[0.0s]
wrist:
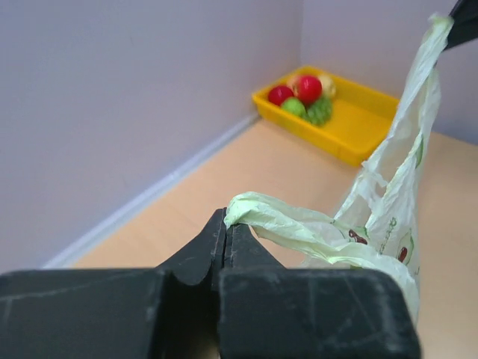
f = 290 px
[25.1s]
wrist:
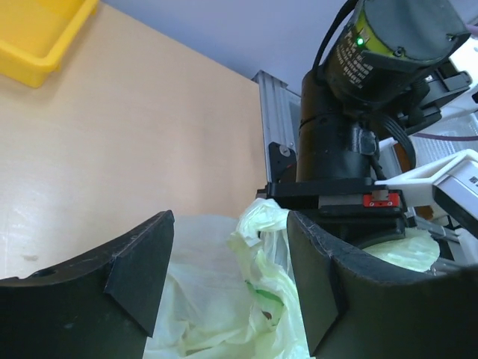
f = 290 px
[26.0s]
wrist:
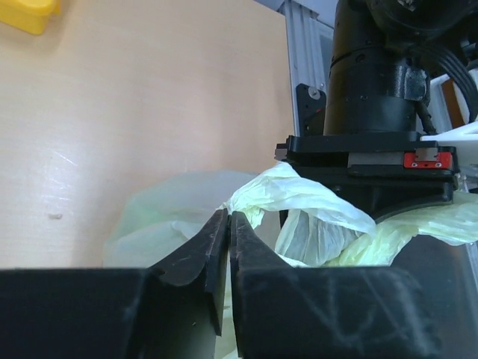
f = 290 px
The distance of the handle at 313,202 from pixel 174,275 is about 104 millimeters.
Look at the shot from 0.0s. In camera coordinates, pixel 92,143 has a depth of 548 millimeters.
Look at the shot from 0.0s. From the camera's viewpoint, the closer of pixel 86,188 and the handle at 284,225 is the handle at 284,225.
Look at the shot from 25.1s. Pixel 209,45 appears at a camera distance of 621 millimeters.
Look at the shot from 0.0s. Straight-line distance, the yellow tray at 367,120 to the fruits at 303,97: 189 millimeters.
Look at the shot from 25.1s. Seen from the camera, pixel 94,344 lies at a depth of 74 millimeters.
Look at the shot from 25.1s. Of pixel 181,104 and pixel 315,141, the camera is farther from pixel 181,104.
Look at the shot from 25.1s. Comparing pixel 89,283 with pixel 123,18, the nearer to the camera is pixel 89,283.
